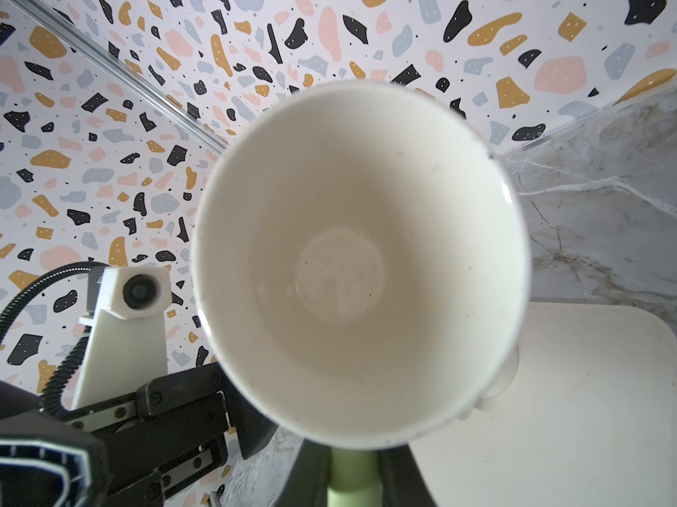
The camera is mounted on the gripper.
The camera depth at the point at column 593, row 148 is 342 millimetres.
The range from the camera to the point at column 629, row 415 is 205 millimetres.
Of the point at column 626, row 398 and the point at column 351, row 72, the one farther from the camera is the point at column 351, row 72.
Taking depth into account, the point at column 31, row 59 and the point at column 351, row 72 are 732 millimetres apart.
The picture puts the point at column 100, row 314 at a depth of 185 millimetres.
